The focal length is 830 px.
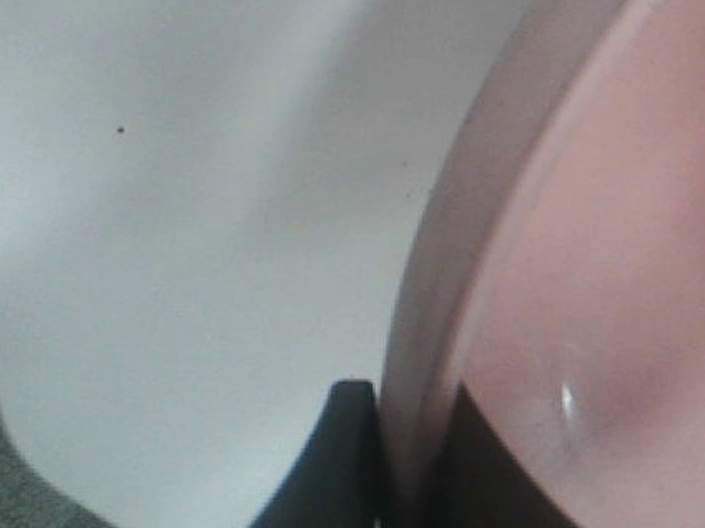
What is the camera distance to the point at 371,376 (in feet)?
0.76

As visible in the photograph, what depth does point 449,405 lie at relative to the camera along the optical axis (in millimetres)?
91

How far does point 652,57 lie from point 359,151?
0.317ft

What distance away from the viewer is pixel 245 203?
0.19 metres

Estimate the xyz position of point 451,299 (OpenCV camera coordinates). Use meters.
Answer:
(0.010, 0.004, 0.086)

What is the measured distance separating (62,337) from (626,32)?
0.479 ft

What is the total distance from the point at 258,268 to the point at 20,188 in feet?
0.18

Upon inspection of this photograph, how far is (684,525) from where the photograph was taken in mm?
152

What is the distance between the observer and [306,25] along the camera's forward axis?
0.18 meters

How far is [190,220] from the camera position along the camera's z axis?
0.19 m

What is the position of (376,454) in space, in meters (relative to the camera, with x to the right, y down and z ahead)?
(0.003, 0.023, 0.100)

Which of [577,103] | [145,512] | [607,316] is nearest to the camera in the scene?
[577,103]

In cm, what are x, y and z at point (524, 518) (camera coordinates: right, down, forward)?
(1.7, 2.5, 8.2)

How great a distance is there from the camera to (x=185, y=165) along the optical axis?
0.18m

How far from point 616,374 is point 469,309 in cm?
6.4

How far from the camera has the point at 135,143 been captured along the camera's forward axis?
0.580ft

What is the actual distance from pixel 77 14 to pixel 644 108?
109 mm

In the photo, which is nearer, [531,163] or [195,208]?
[531,163]

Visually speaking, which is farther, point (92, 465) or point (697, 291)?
point (92, 465)

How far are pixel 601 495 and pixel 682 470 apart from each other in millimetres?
18

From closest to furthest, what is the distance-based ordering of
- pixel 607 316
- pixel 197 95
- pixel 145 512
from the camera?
pixel 607 316 < pixel 197 95 < pixel 145 512

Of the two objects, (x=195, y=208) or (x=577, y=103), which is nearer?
(x=577, y=103)

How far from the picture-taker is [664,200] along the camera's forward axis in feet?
0.42
